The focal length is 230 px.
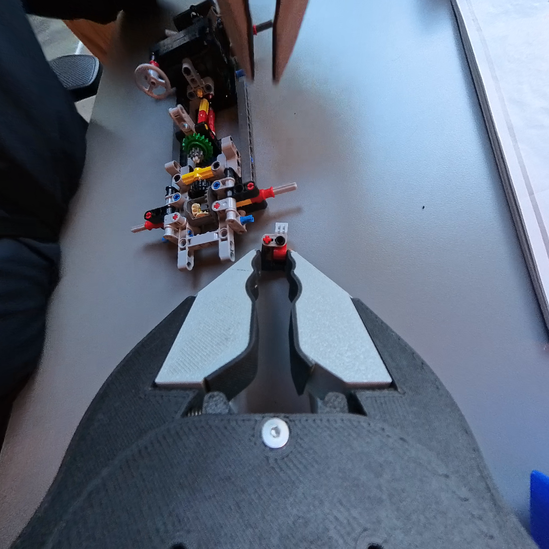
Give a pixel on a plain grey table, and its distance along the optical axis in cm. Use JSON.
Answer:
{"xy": [386, 154], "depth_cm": 15.3}

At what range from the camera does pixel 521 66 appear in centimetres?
13.7

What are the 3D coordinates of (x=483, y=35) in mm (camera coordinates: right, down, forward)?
(135, -155, 149)

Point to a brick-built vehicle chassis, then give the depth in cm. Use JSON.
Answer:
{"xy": [202, 190], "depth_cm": 16.6}

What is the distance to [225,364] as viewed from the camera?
0.068 meters

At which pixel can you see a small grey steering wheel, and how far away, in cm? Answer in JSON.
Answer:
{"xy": [152, 81], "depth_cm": 17.3}

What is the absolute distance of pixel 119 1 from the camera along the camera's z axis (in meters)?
0.289

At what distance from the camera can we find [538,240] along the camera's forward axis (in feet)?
0.371

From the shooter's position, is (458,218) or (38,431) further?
(38,431)

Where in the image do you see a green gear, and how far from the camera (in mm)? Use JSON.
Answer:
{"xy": [197, 145], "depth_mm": 168}

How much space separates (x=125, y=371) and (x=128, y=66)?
0.377 m

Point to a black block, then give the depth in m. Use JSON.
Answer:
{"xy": [193, 50], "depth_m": 0.173}

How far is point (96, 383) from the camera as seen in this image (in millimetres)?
175

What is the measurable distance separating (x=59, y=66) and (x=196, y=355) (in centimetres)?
54.5

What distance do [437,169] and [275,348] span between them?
0.487 feet

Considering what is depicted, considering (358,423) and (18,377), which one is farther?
(18,377)

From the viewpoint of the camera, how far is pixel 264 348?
144mm

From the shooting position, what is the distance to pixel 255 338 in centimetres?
7.8

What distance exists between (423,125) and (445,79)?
3.8 cm

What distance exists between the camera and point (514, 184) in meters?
0.123

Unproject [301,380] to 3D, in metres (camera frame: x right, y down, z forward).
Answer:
(0.009, 0.034, 0.075)

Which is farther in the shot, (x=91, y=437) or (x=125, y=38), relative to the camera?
(x=125, y=38)
